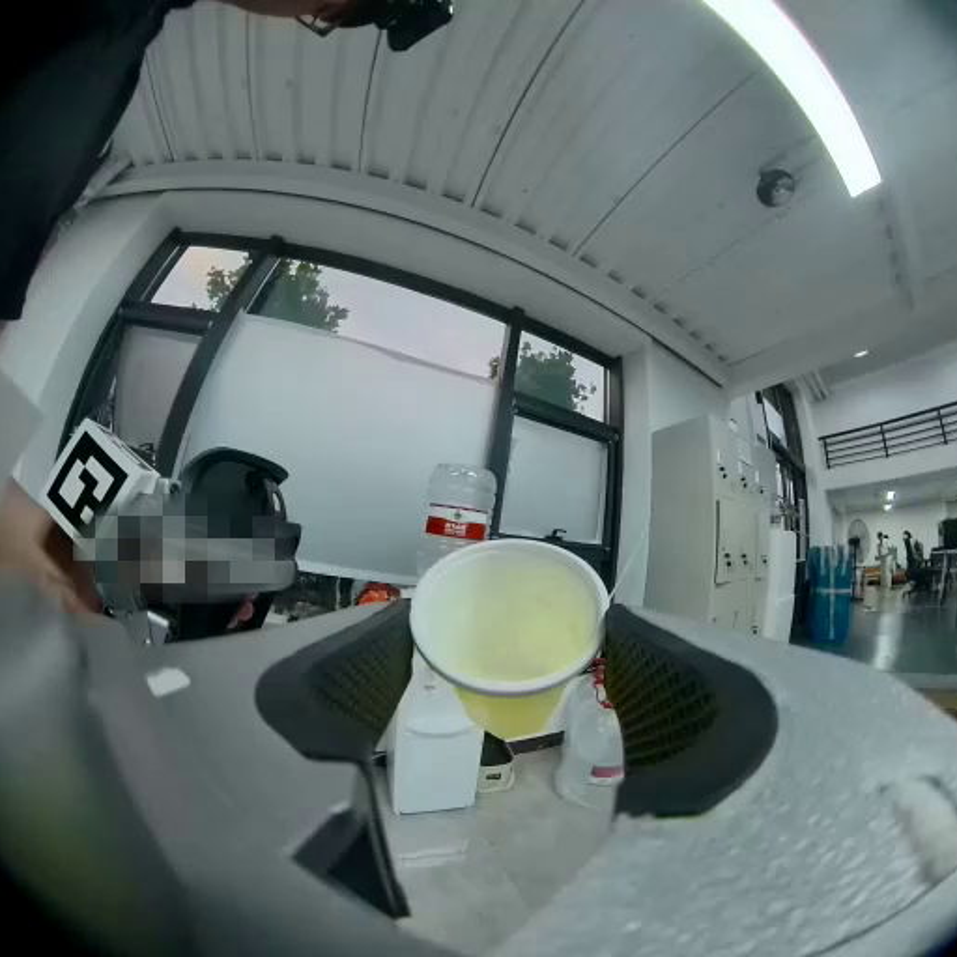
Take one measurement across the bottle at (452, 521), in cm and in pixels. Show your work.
Real size ≈ 20.6 cm
Edge pixels: (425, 517), (487, 527)
Size in the image = √((487 - 425)² + (527 - 517)²) = 63 px
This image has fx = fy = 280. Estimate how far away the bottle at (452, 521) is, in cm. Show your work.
Distance from the camera = focal length × real size / size in the image = 280 × 20.6 / 63 = 91.6 cm
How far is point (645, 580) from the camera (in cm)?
145.7
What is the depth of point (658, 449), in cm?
159.8
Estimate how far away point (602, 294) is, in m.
1.611
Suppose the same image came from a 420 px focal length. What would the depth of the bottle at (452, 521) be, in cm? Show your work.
Distance from the camera = focal length × real size / size in the image = 420 × 20.6 / 63 = 137.3 cm
